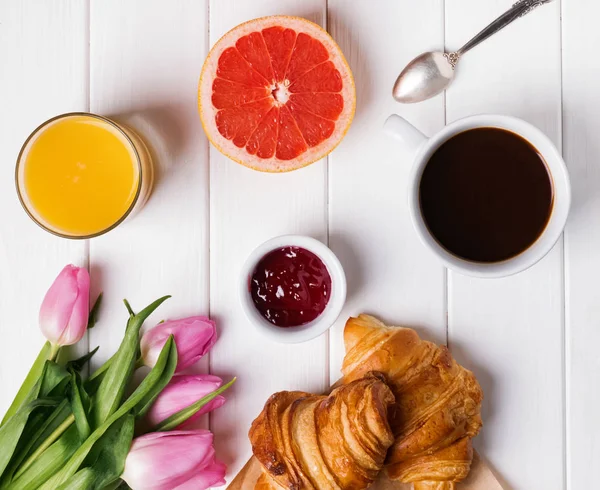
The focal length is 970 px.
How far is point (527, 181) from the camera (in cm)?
57.3
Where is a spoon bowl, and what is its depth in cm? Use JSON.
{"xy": [423, 78], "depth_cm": 60.1}
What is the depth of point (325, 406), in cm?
57.3
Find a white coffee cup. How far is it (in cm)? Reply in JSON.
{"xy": [488, 122], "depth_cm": 56.2}
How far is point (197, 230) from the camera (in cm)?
62.1
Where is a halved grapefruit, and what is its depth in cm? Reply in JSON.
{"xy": [276, 93], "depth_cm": 58.4}
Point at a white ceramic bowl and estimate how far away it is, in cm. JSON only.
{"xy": [318, 321], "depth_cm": 58.8}
